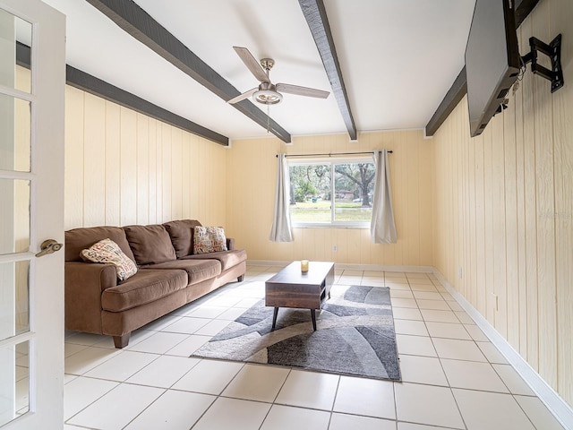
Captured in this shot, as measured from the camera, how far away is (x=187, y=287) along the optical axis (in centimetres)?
311

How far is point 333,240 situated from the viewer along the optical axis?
213 inches

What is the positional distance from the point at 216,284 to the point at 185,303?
0.64m

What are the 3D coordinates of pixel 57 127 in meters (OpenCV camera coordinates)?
(-1.06, -0.40, 1.40)

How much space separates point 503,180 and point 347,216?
10.6ft

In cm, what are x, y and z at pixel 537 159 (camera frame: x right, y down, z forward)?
(144, -32, 173)

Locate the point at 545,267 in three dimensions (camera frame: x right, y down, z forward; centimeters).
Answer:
(144, 29, 167)

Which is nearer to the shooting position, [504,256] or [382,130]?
[504,256]

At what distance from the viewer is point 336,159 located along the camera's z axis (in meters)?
5.38

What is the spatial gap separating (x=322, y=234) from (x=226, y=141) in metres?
2.53

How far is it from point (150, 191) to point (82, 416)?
2873 millimetres

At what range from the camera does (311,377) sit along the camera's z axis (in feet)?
6.41

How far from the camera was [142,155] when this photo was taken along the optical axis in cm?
387

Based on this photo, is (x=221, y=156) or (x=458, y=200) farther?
(x=221, y=156)

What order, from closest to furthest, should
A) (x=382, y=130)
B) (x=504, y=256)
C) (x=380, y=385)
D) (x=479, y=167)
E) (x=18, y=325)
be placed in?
(x=18, y=325) < (x=380, y=385) < (x=504, y=256) < (x=479, y=167) < (x=382, y=130)

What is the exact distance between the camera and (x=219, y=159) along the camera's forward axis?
571 cm

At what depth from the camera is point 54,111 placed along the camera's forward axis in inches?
54.4

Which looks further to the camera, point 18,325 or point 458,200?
point 458,200

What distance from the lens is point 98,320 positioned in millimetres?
2363

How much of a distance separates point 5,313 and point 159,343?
1.40 m

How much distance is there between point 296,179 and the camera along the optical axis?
223 inches

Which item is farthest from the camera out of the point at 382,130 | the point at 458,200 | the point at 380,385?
the point at 382,130

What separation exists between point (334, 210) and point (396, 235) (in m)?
1.14
